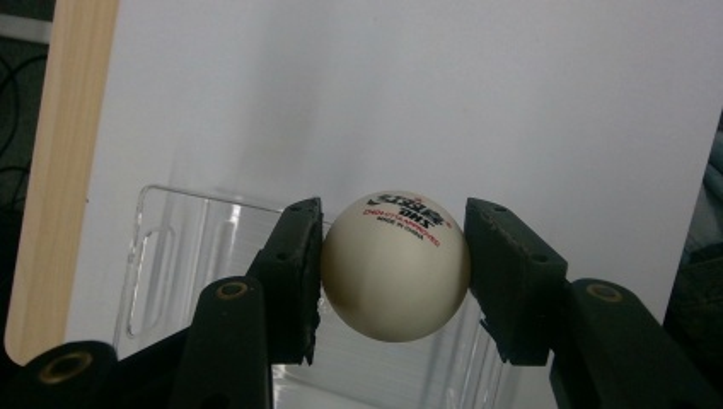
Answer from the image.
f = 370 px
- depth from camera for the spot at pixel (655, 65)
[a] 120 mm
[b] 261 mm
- [b] 261 mm
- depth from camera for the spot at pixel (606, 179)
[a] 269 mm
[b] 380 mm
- [a] 269 mm
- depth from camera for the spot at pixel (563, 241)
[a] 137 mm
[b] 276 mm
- [b] 276 mm
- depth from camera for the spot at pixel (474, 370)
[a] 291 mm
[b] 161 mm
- [a] 291 mm
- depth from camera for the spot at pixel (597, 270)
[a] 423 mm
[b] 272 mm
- [b] 272 mm
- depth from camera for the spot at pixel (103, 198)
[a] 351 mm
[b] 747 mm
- [a] 351 mm
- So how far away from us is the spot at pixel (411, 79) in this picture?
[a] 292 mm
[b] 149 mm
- [a] 292 mm
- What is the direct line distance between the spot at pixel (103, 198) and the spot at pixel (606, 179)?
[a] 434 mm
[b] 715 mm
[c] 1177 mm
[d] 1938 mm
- [a] 434 mm
